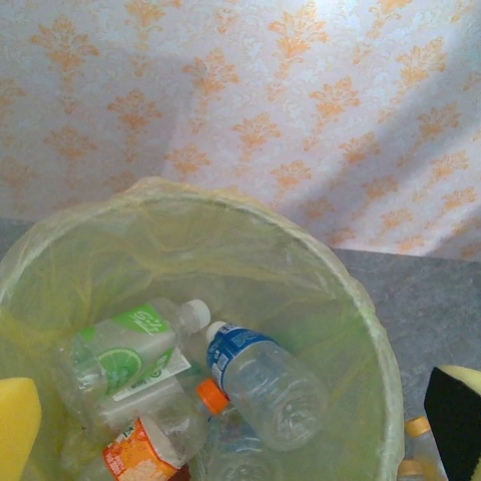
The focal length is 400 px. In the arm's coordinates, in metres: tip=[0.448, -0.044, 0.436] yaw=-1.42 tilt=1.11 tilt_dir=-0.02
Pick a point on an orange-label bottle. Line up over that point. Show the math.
Orange-label bottle: at (141, 452)
Where the gripper would land: below the image
Gap right in the image ≈ 0.010 m
Gap up in the image ≈ 0.023 m
Image right, in the arm's axes = (cos(yaw), sin(yaw)) = (cos(-1.42), sin(-1.42)) = (0.150, -0.989)
Image up, in the arm's axes = (-sin(yaw), cos(yaw)) = (0.989, 0.150)
Move = gap right · image right + gap up · image up = 0.010 · (0.150, -0.989) + 0.023 · (0.989, 0.150) = (0.024, -0.006) m
Goal = tip + move = (0.448, -0.044) + (0.024, -0.006) = (0.472, -0.050) m
Length of the move = √(0.024² + (-0.006)²) = 0.025 m
Lined up to begin with (within 0.02 m)? 0.025 ≥ 0.02, so no
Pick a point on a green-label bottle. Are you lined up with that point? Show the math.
Green-label bottle: at (125, 355)
Where the gripper would land: below the image
Gap right in the image ≈ -0.017 m
Gap up in the image ≈ 0.091 m
Image right, in the arm's axes = (cos(yaw), sin(yaw)) = (cos(-1.42), sin(-1.42)) = (0.150, -0.989)
Image up, in the arm's axes = (-sin(yaw), cos(yaw)) = (0.989, 0.150)
Move = gap right · image right + gap up · image up = -0.017 · (0.150, -0.989) + 0.091 · (0.989, 0.150) = (0.087, 0.030) m
Goal = tip + move = (0.448, -0.044) + (0.087, 0.030) = (0.535, -0.014) m
Length of the move = √(0.087² + 0.030²) = 0.092 m
Lined up (within 0.02 m)? 0.092 ≥ 0.02, so no
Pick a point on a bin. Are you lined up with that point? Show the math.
Bin: at (366, 321)
Where the gripper would land: below the image
Gap right in the image ≈ 0.146 m
Gap up in the image ≈ 0.094 m
Image right, in the arm's axes = (cos(yaw), sin(yaw)) = (cos(-1.42), sin(-1.42)) = (0.150, -0.989)
Image up, in the arm's axes = (-sin(yaw), cos(yaw)) = (0.989, 0.150)
Move = gap right · image right + gap up · image up = 0.146 · (0.150, -0.989) + 0.094 · (0.989, 0.150) = (0.115, -0.130) m
Goal = tip + move = (0.448, -0.044) + (0.115, -0.130) = (0.563, -0.174) m
Length of the move = √(0.115² + (-0.130)²) = 0.174 m
Lined up (within 0.02 m)? 0.174 ≥ 0.02, so no
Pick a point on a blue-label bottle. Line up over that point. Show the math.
Blue-label bottle: at (261, 376)
Where the gripper would land: below the image
Gap right in the image ≈ 0.093 m
Gap up in the image ≈ 0.074 m
Image right, in the arm's axes = (cos(yaw), sin(yaw)) = (cos(-1.42), sin(-1.42)) = (0.150, -0.989)
Image up, in the arm's axes = (-sin(yaw), cos(yaw)) = (0.989, 0.150)
Move = gap right · image right + gap up · image up = 0.093 · (0.150, -0.989) + 0.074 · (0.989, 0.150) = (0.087, -0.081) m
Goal = tip + move = (0.448, -0.044) + (0.087, -0.081) = (0.535, -0.125) m
Length of the move = √(0.087² + (-0.081)²) = 0.119 m
Lined up to begin with (within 0.02 m)? 0.119 ≥ 0.02, so no
